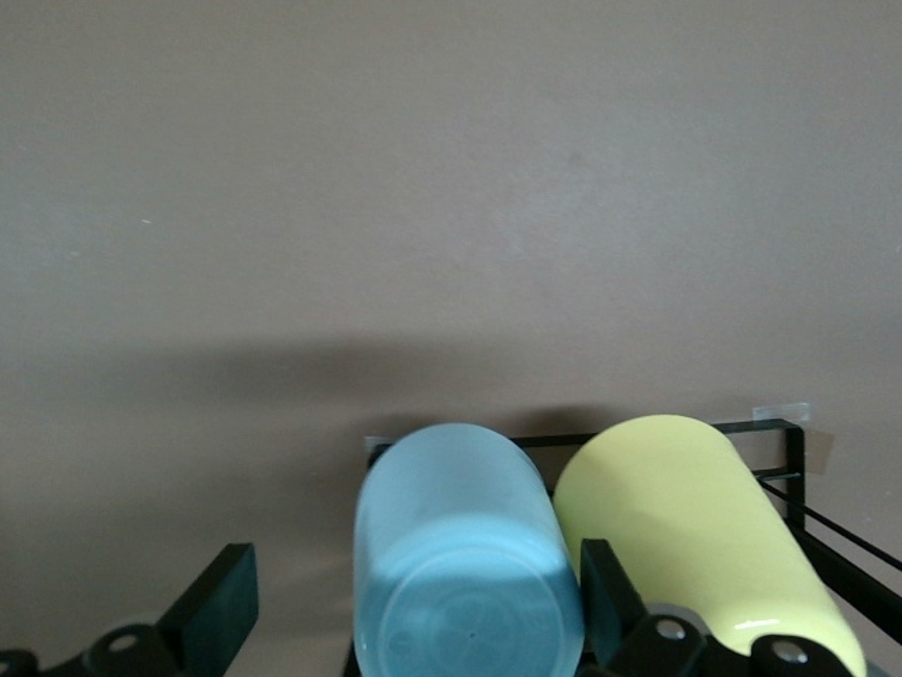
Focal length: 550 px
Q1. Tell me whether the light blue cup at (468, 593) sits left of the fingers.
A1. Nope

